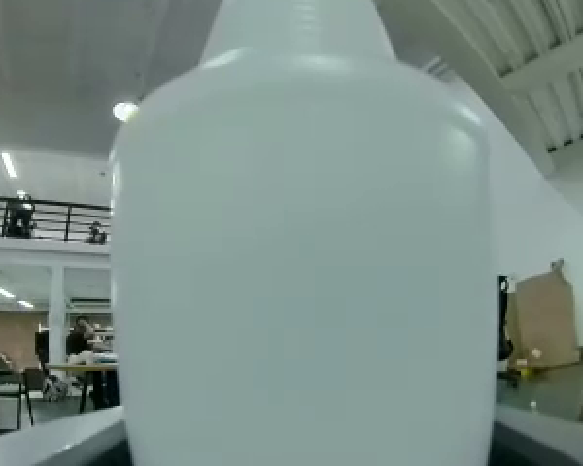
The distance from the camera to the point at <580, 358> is 7.4 feet.
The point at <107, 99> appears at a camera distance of 17.1 feet.
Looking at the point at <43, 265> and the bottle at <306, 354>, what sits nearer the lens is the bottle at <306, 354>.
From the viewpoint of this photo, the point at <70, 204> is 16.6 feet away.
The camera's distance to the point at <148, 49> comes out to 14.6 feet.
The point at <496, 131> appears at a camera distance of 12.0 feet.
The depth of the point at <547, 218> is 9.9 feet.
